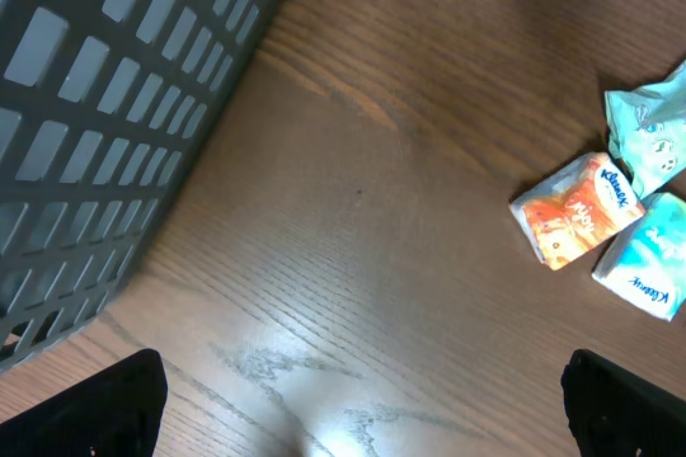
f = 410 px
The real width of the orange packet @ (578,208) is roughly 73 mm.
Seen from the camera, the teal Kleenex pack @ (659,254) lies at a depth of 272 mm.
